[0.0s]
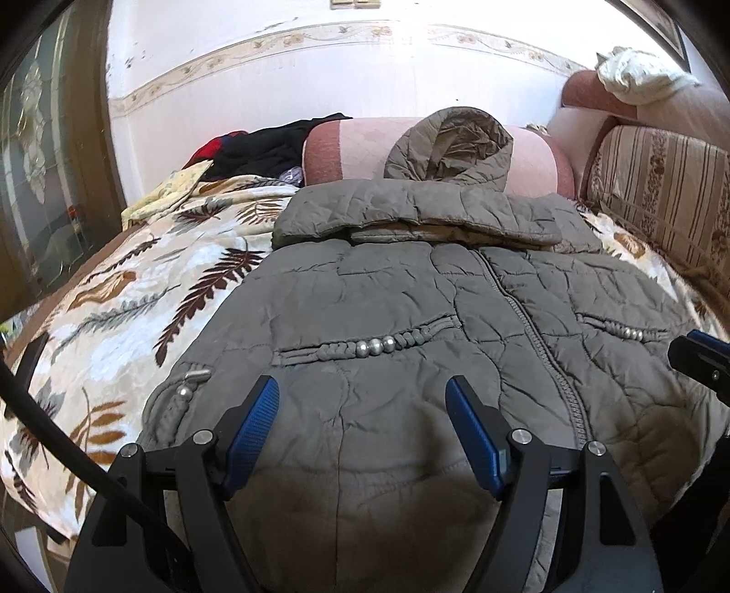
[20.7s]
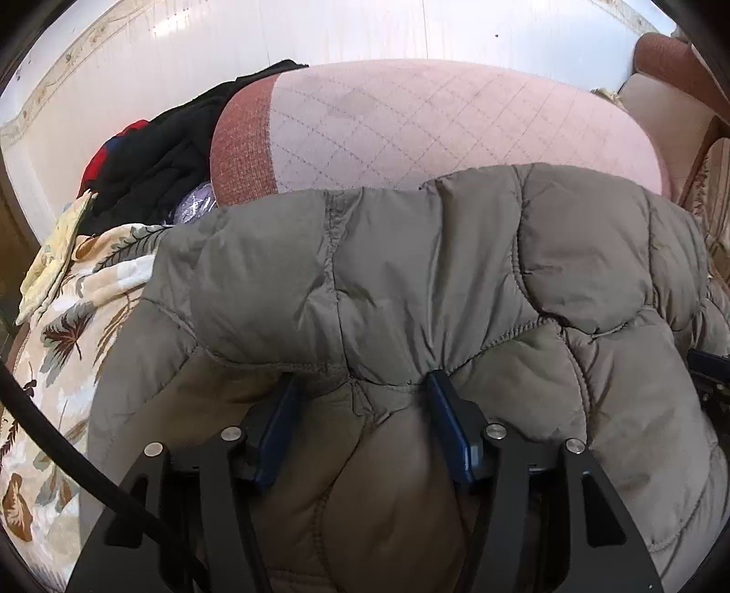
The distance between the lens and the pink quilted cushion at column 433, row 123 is 234 millimetres.
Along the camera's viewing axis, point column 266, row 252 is 115 millimetres out.
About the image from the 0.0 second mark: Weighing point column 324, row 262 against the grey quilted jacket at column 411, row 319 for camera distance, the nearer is the grey quilted jacket at column 411, row 319.
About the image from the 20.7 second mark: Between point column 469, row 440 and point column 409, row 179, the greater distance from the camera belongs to point column 409, row 179.
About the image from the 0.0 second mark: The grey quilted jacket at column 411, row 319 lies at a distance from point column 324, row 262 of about 120 millimetres.
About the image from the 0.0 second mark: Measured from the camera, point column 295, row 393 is 154 millimetres away.
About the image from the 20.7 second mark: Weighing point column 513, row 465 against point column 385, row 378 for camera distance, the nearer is point column 513, row 465.
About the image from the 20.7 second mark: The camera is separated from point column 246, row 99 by 257 millimetres.
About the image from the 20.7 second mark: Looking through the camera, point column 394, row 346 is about 116 millimetres away.
